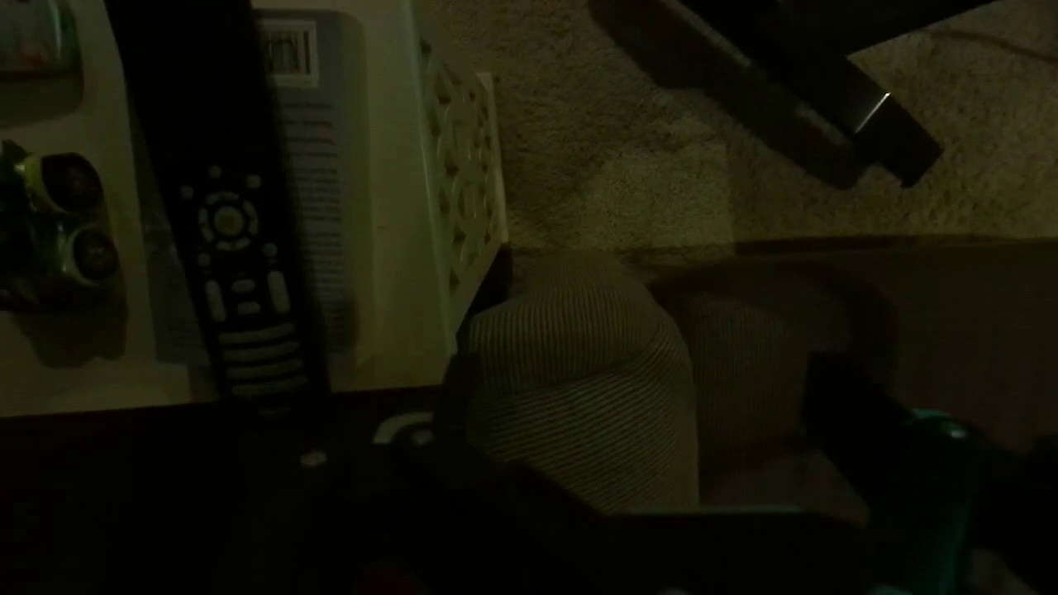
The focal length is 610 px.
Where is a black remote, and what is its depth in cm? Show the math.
Pixel: (188, 40)
Endpoints: (166, 211), (286, 181)
Size in the image = sqrt((286 - 166)^2 + (211 - 181)^2) = 124 px
Physical size: about 5.6 cm
Depth = focal length * physical size / size in the image = 610 * 5.6 / 124 = 27.5 cm
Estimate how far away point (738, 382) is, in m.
0.683
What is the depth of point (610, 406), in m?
0.482
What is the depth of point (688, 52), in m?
0.976
